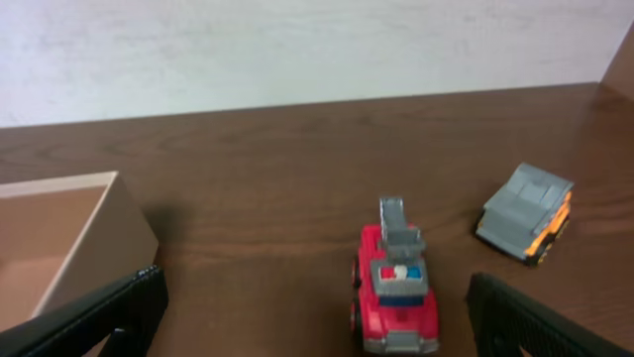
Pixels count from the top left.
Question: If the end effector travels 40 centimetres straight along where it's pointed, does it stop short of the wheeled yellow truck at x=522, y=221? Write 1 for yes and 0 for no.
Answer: 0

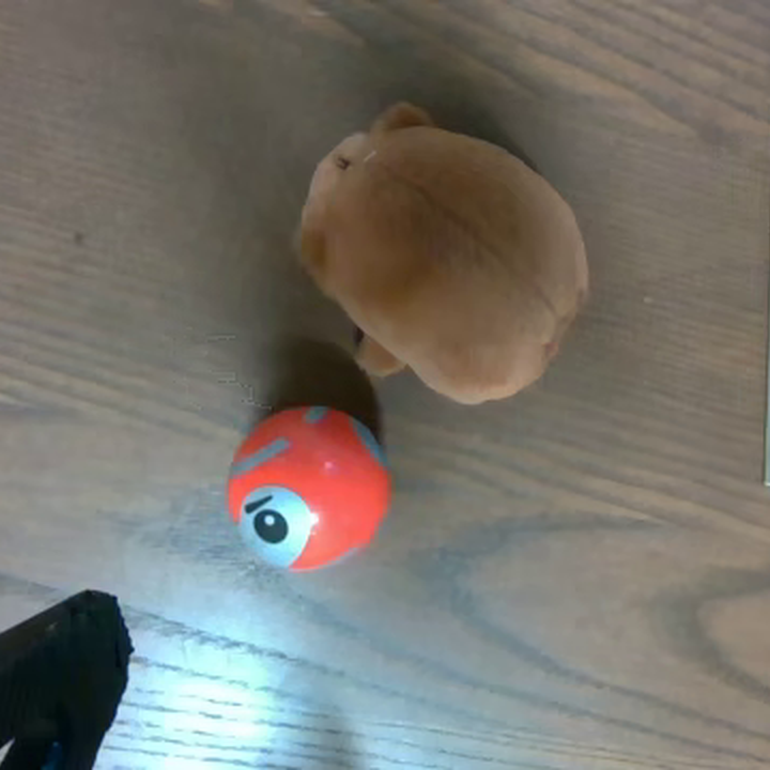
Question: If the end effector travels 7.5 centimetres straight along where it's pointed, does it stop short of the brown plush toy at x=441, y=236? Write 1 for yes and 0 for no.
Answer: 1

